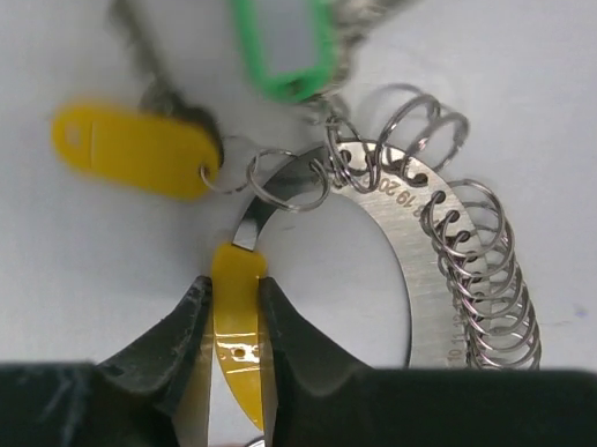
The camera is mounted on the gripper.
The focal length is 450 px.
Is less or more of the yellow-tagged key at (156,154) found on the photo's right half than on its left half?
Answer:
Less
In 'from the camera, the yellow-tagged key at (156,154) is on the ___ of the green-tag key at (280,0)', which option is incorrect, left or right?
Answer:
Right
